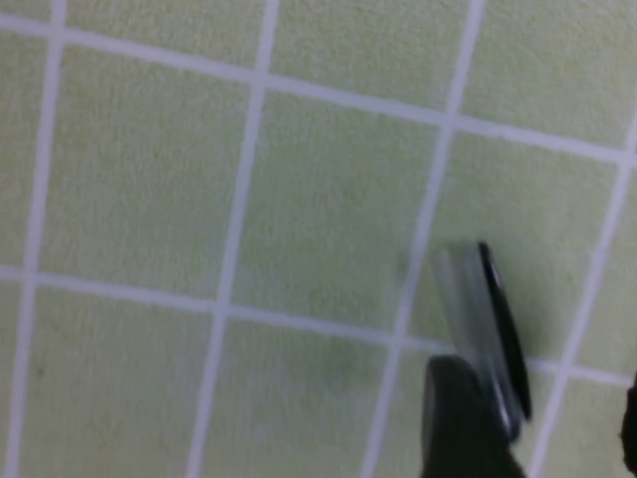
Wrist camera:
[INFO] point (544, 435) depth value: 14.1 cm
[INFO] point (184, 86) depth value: 12.0 cm
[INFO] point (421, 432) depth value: 13.9 cm
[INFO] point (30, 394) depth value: 13.1 cm
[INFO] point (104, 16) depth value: 11.7 cm
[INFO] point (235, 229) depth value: 12.7 cm
